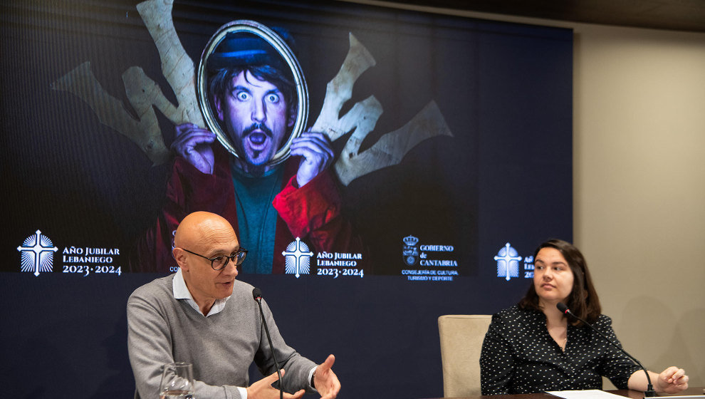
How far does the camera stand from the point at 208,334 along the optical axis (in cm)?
222

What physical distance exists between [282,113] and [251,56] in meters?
0.37

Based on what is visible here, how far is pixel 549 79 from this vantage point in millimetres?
4188

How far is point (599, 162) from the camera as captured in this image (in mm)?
4316

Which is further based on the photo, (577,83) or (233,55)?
(577,83)

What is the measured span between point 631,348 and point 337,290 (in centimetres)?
209

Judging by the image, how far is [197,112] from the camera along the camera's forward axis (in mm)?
3516

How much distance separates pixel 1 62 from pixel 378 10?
212 centimetres

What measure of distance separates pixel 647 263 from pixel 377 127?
2.14 metres

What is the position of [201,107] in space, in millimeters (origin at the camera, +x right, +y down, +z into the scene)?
(-844, -514, 3523)

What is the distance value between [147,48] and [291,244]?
4.40 feet

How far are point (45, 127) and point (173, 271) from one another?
0.99 meters

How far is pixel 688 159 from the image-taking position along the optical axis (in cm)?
445

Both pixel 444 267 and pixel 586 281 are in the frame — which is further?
pixel 444 267

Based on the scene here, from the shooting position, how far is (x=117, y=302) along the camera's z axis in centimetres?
332

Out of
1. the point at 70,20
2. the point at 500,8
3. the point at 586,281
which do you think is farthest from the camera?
the point at 500,8

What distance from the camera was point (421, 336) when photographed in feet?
12.7

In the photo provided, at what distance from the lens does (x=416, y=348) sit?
3.87 m

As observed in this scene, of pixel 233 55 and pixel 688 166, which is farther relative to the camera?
pixel 688 166

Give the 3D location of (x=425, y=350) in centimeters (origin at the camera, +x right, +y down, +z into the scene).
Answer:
(45, 92, 388)

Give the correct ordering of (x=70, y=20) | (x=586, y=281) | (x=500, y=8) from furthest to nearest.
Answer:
1. (x=500, y=8)
2. (x=70, y=20)
3. (x=586, y=281)

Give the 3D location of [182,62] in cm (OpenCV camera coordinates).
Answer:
(-94, -76, 350)

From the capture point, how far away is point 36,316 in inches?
126
